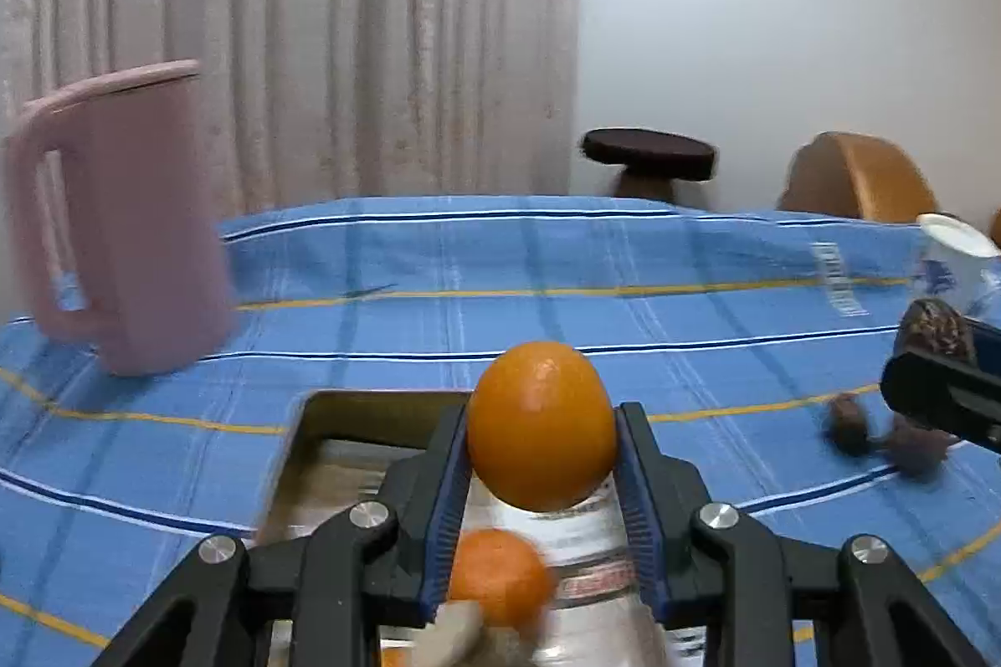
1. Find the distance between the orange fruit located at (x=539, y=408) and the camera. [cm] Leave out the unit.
10.4
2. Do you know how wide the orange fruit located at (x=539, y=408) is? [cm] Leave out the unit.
3.2
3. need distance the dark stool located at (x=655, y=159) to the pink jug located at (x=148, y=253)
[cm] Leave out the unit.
203.8
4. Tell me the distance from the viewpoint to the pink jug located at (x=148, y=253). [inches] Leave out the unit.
10.9
